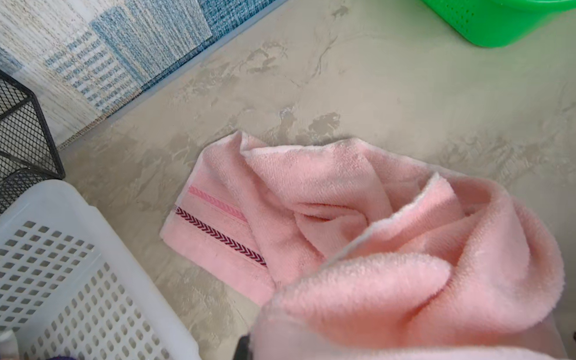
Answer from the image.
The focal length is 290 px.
From where the camera is, is the spot at pixel (203, 342) the more distant one compared to the spot at pixel (225, 87)? Answer yes or no.
No
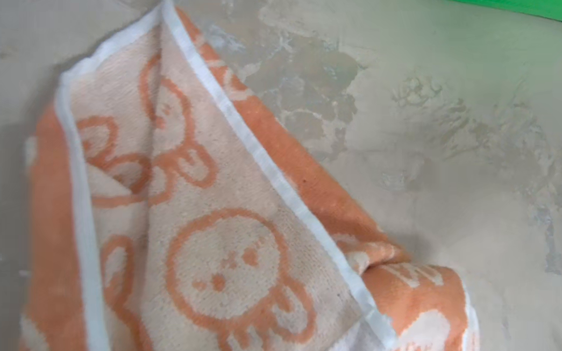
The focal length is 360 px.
From where the camera is, is the spot at pixel (77, 260) the more distant one compared to the spot at pixel (148, 113)? Answer yes or no.
No
